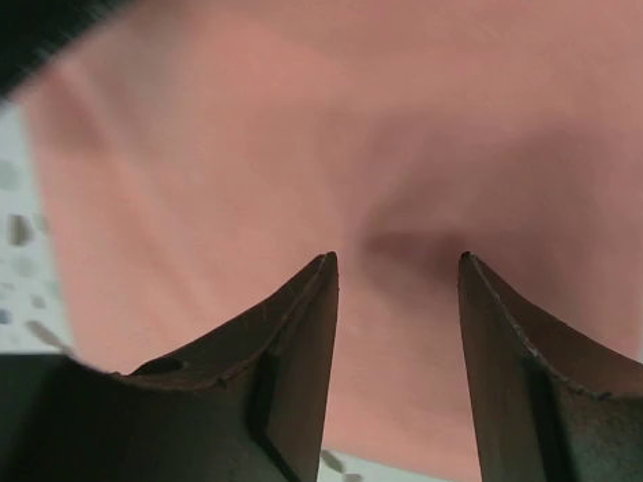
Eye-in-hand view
(1) Is the pointing axis of your fingers within 1.8 cm of the pink cloth at <397, 68>? Answer in JSON.
Solution: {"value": false}
(2) How far forward until the jaws are level with the pink cloth at <397, 68>? Use cm. Roughly is fine. Answer in JSON.
Solution: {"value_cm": 4}
